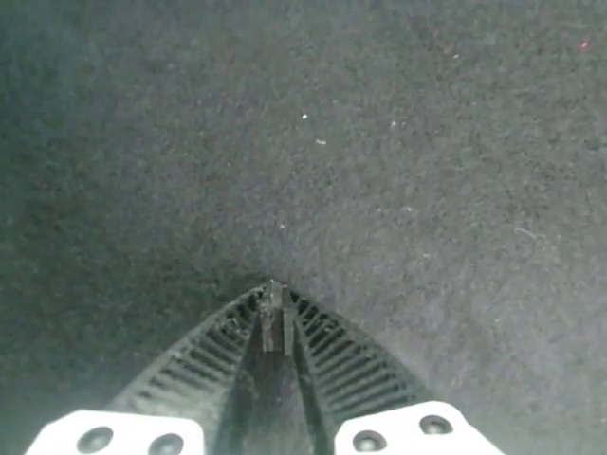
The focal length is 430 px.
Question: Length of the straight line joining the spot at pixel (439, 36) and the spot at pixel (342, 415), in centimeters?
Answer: 11.2

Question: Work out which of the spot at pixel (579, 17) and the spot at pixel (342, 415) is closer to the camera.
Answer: spot at pixel (342, 415)

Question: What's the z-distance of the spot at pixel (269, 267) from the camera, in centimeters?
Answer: 13.0

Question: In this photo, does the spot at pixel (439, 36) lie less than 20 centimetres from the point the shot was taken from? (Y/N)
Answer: Y

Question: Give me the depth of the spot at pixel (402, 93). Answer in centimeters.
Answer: 13.2

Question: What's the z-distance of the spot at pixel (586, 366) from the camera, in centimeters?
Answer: 13.3

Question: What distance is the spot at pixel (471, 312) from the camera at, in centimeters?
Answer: 13.2

